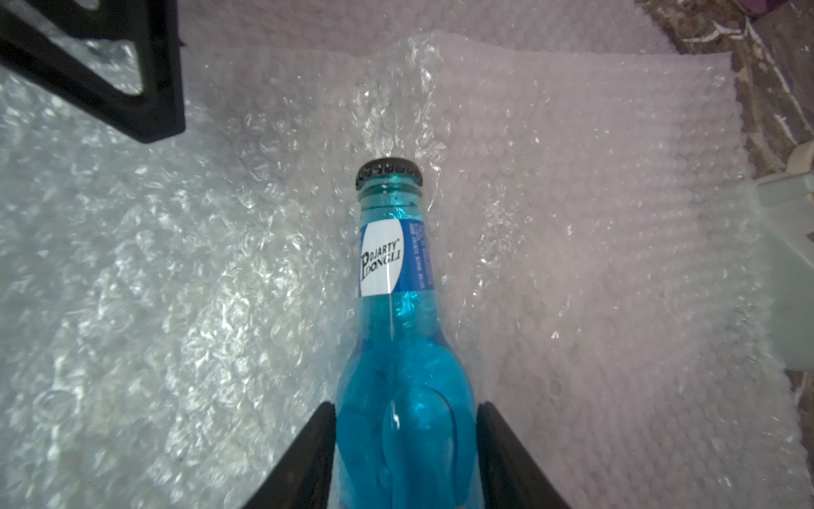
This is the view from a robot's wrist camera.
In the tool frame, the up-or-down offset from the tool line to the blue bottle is 1.2 centimeters up.
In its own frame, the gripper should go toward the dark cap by 1.0 centimeters left and 6.6 centimeters up.
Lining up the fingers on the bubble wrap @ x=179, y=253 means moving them 10.3 centimeters left and 3.1 centimeters up.
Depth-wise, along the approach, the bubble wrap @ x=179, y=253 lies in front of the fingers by 5.3 centimeters.
